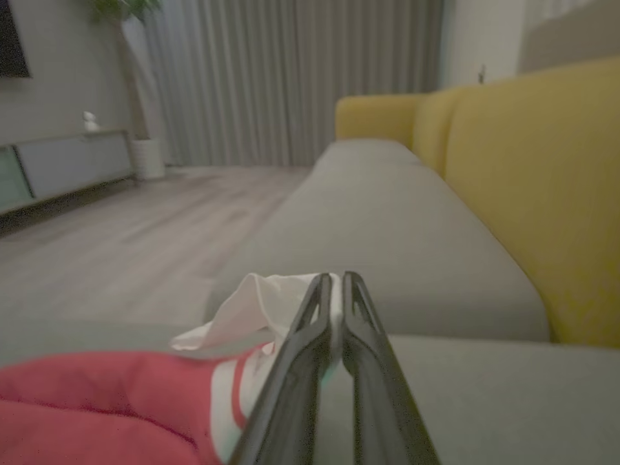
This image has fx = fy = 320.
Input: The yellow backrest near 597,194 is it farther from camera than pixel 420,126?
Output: No
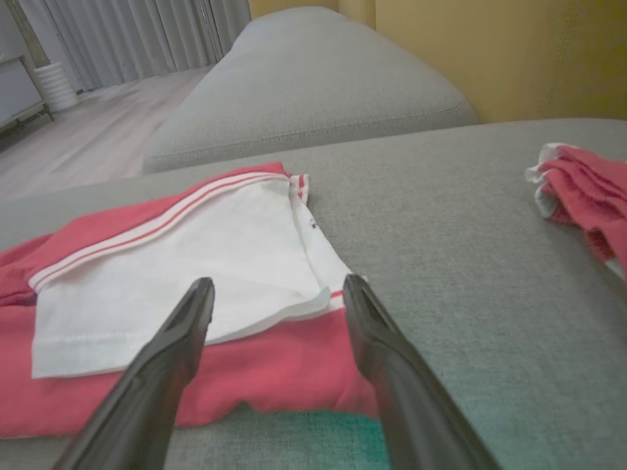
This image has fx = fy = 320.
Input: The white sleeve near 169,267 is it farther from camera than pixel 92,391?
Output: Yes
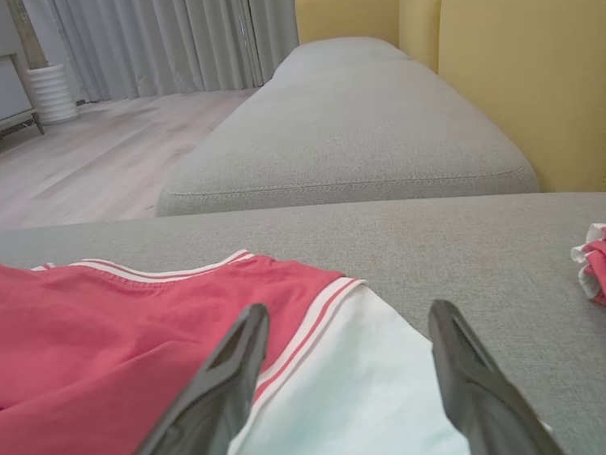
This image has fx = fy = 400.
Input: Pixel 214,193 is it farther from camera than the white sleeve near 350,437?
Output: Yes
